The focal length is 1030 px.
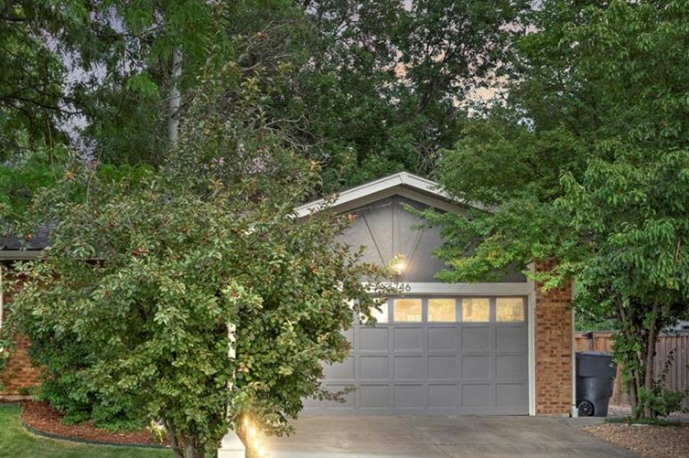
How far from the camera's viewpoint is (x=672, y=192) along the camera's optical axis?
1165cm

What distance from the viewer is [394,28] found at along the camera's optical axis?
116 ft

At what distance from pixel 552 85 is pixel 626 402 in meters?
7.78

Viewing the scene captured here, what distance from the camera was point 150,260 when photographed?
28.1ft

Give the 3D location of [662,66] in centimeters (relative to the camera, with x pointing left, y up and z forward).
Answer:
(-358, 185, 1228)

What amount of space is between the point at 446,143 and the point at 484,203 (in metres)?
17.2

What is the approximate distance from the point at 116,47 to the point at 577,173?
10.7m

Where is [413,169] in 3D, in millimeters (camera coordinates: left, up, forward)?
(-2138, 1907, 33490)

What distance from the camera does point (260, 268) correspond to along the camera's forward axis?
880 centimetres

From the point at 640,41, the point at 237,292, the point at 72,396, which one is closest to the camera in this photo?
the point at 237,292

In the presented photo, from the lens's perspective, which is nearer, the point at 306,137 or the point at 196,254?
the point at 196,254

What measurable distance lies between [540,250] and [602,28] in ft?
16.9

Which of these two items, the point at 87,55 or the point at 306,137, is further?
the point at 306,137

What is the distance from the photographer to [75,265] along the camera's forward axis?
930 centimetres

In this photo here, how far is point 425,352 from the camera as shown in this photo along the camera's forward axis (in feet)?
61.3

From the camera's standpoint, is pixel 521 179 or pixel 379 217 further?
pixel 521 179

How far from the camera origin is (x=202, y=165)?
1349 cm

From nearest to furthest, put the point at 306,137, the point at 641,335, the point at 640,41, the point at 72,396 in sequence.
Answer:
the point at 640,41
the point at 72,396
the point at 641,335
the point at 306,137

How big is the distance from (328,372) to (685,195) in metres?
8.42

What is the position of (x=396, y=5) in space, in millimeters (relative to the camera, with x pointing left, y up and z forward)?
(-1714, 7597, 35500)

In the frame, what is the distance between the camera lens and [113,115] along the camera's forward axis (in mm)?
16035

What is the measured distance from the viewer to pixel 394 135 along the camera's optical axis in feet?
108

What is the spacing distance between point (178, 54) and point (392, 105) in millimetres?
16777
